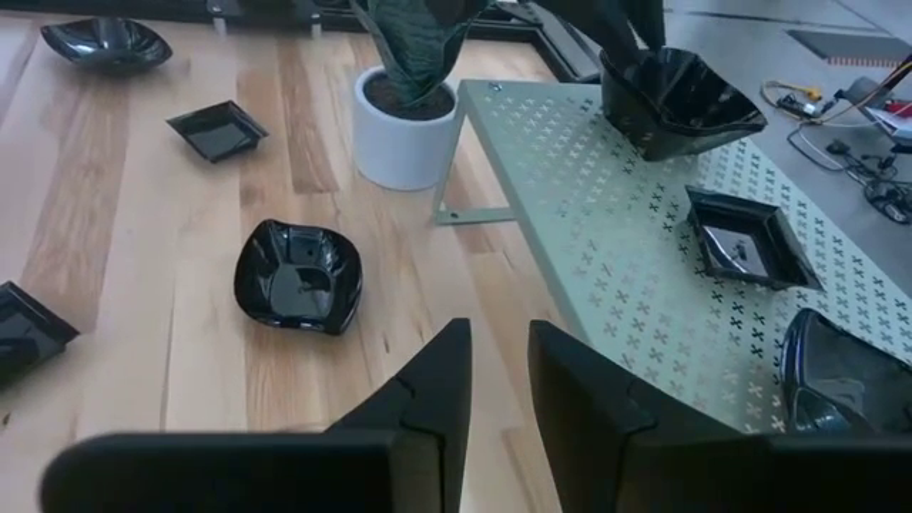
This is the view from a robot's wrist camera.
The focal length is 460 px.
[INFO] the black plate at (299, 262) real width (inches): 3.4
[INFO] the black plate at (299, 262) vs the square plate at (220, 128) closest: black plate
